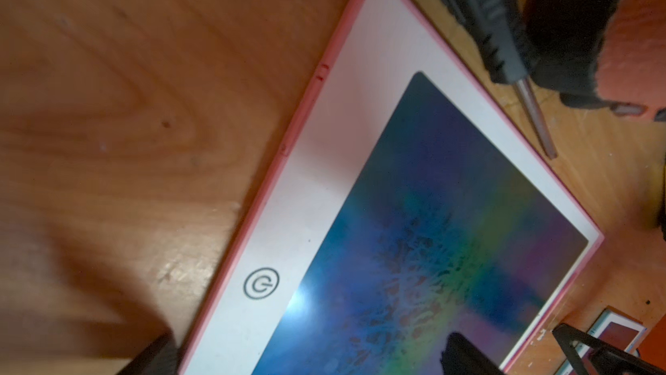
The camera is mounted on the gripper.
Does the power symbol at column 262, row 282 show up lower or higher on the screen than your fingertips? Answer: higher
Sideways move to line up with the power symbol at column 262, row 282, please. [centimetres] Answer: left 1.6
